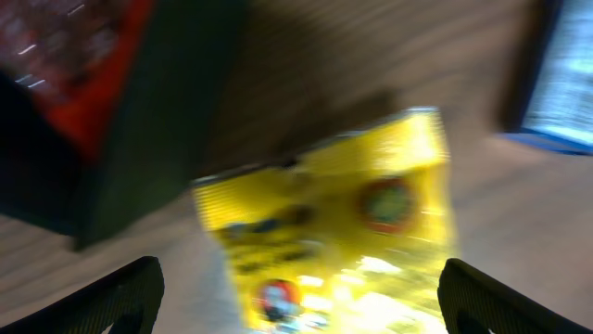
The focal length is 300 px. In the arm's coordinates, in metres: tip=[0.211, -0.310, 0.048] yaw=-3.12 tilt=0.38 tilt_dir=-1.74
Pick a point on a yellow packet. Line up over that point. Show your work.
Yellow packet: pixel (330, 225)
Where the gripper would land: (290, 241)
Error right in the image ≈ 0.016 m
Error up in the image ≈ 0.007 m
Image right, in the arm's axes = (cos(yaw), sin(yaw)) = (cos(-3.12), sin(-3.12)) = (-1.000, -0.022)
Image up, in the arm's axes = (-sin(yaw), cos(yaw)) = (0.022, -1.000)
Move = error right × image right + error up × image up = 0.016 × (-1.000, -0.022) + 0.007 × (0.022, -1.000) = (-0.016, -0.007) m
New position = tip + move = (0.211, -0.310) + (-0.016, -0.007) = (0.195, -0.317) m
Distance to move = √((-0.016)² + (-0.007)²) = 0.017 m
Already lined up (within 0.02 m)? 0.017 < 0.02, so yes
